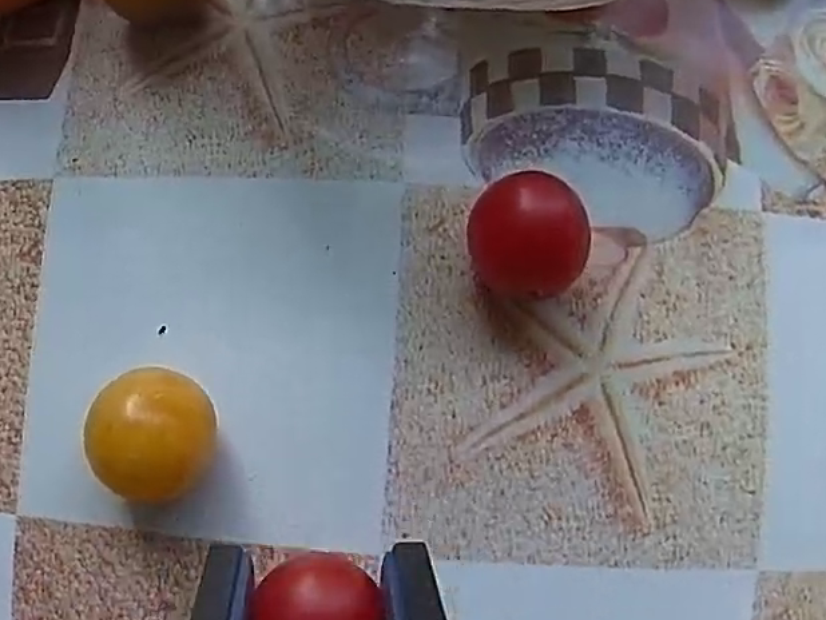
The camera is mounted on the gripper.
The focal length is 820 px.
### If this image were projected onto a thin translucent screen, which side of the orange-yellow tomato seen at (149, 426) would the dark red tomato seen at (320, 608) seem to be on, left or right, to someone standing behind the screen?
Left.

### If you slide a sheet of paper down over the printed photo from its top edge, which of the dark red tomato seen at (320, 608) or the orange-yellow tomato seen at (149, 426) gets hidden first?
The orange-yellow tomato.

### Would tapping the orange-yellow tomato seen at (149, 426) from the right move it closer to the middle of the image?
No.

### Which of the orange-yellow tomato seen at (149, 426) or the dark red tomato seen at (320, 608) sits with a smaller gap to the image's upper border?
The orange-yellow tomato.

